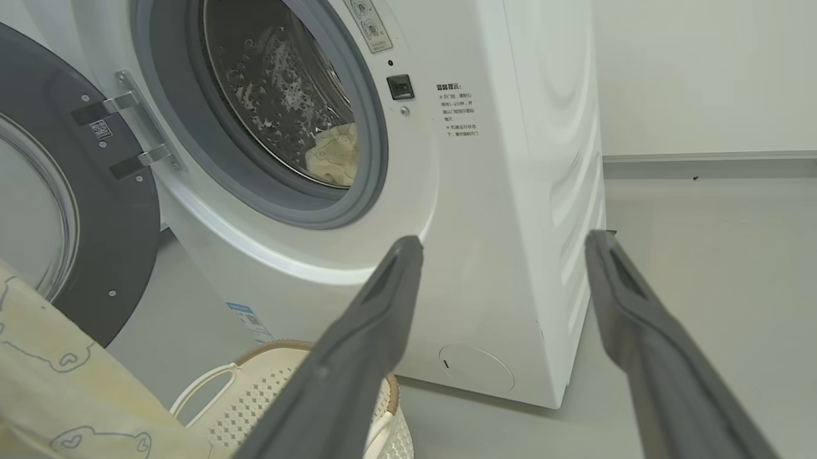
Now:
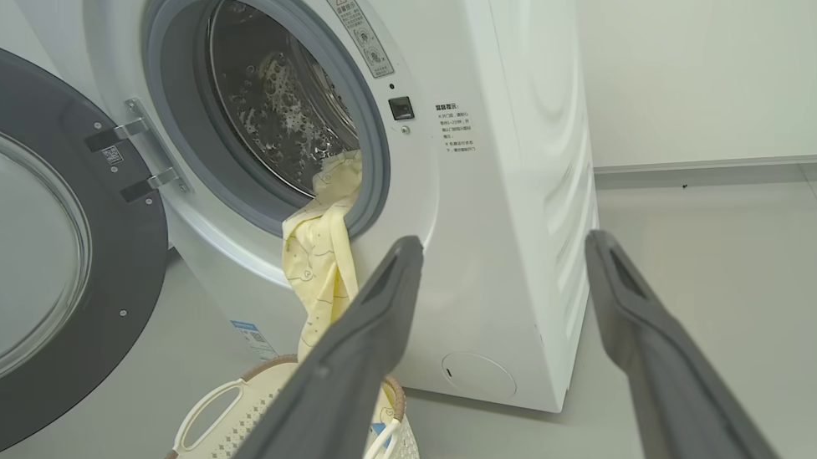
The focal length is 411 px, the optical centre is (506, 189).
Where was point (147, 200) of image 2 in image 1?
[138, 177]
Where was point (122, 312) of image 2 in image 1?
[111, 292]
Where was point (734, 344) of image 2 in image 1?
[742, 344]
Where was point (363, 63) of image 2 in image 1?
[360, 37]
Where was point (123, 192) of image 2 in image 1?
[112, 169]
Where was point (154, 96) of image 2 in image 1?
[144, 68]
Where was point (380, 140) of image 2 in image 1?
[378, 121]
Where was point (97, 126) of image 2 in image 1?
[84, 99]
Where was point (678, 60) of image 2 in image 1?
[695, 47]
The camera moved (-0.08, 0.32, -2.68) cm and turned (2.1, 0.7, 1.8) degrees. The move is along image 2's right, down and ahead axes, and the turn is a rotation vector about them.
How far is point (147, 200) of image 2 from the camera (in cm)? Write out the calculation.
Same point in image 1: (138, 177)
Lens distortion: too large to triangulate
Depth ≈ 54.5 cm
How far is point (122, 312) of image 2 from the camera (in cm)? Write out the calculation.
Same point in image 1: (111, 292)
Lens distortion: too large to triangulate
Depth ≈ 52.5 cm
